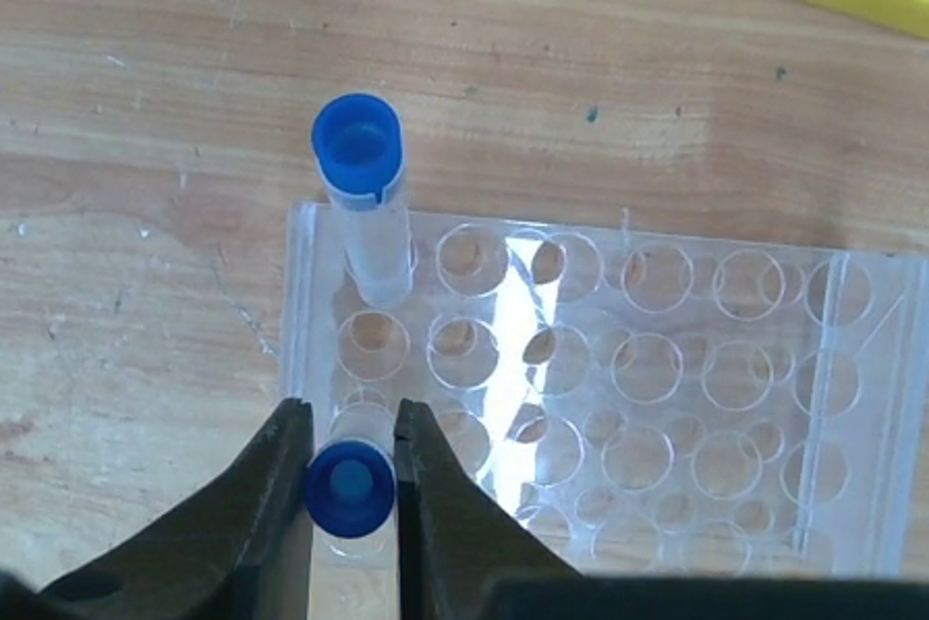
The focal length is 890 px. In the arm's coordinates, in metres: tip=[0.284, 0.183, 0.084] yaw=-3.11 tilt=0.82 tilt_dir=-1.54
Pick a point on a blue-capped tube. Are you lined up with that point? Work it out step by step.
Blue-capped tube: at (349, 488)
Spot straight below the gripper: (371, 378)
Gap right in the image ≈ 0.001 m
Gap up in the image ≈ -0.002 m
Image right, in the arm's axes = (cos(yaw), sin(yaw)) = (cos(-3.11), sin(-3.11)) = (-1.000, -0.032)
Image up, in the arm's axes = (-sin(yaw), cos(yaw)) = (0.032, -1.000)
Move = gap right × image right + gap up × image up = 0.001 × (-1.000, -0.032) + (-0.002) × (0.032, -1.000) = (-0.001, 0.002) m
New position = tip + move = (0.284, 0.183) + (-0.001, 0.002) = (0.283, 0.185) m
Length of the move = √((-0.001)² + 0.002²) = 0.002 m
Lined up (within 0.02 m)? 0.002 < 0.02, so yes
